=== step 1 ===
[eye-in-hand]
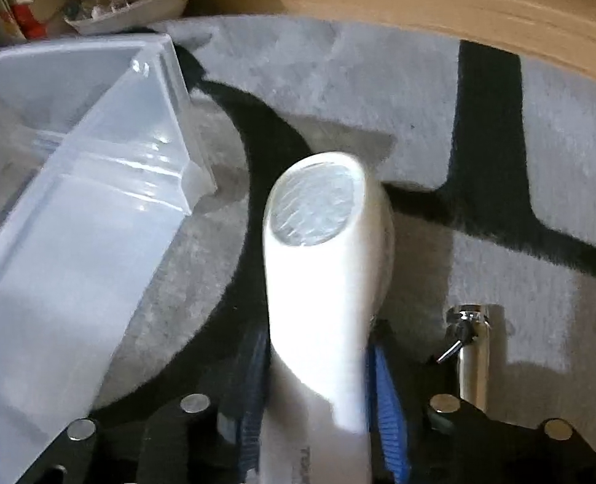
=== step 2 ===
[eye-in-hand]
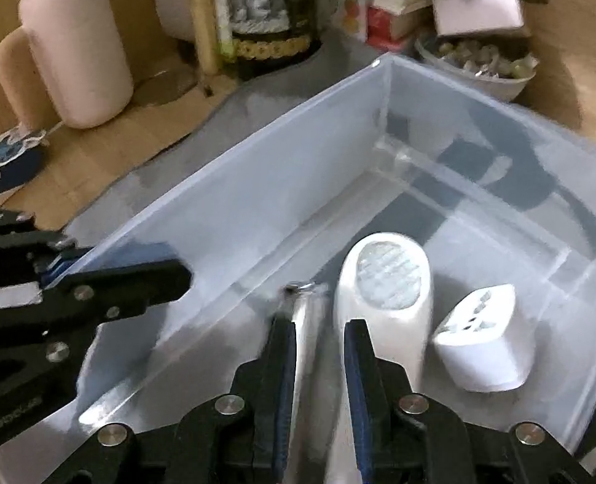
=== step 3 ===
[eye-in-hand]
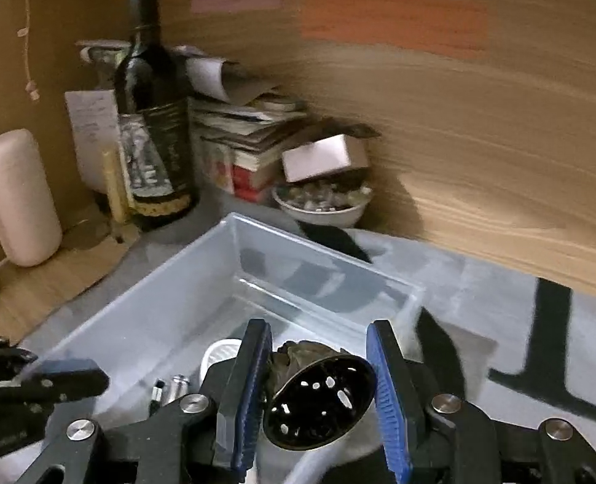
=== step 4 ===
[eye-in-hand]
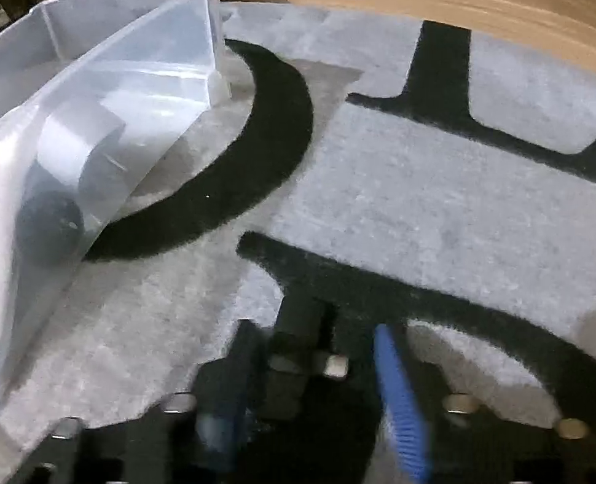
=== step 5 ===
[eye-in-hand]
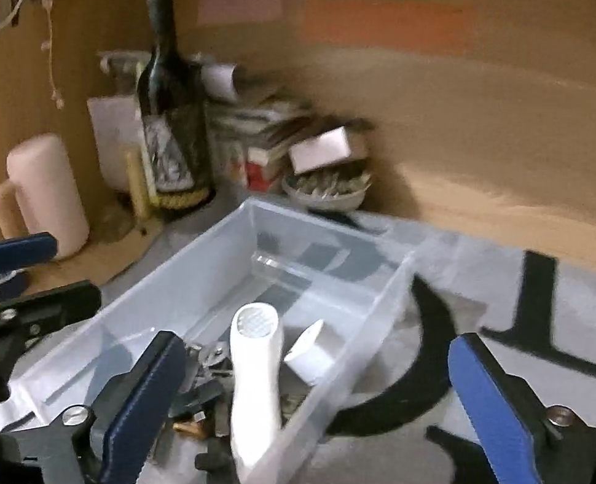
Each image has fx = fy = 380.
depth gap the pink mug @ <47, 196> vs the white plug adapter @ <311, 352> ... 13.5 cm.
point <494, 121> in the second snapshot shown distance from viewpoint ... 16.7 cm.
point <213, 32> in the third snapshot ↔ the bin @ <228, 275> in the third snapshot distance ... 34.5 cm.
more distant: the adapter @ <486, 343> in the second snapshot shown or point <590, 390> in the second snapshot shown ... The adapter @ <486, 343> in the second snapshot shown.
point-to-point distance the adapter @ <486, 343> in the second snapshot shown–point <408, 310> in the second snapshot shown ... 3.3 cm.
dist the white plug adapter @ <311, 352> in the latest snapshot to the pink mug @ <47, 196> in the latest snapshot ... 36.5 cm.
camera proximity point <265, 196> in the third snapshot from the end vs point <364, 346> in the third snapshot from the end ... Point <364, 346> in the third snapshot from the end.
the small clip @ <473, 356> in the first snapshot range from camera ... 10.9 cm.
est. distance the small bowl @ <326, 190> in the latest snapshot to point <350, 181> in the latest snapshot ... 3.3 cm.
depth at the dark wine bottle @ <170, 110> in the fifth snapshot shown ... 36.8 cm.
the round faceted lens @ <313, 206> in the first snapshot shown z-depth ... 11.8 cm.
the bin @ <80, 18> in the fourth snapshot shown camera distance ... 19.8 cm.
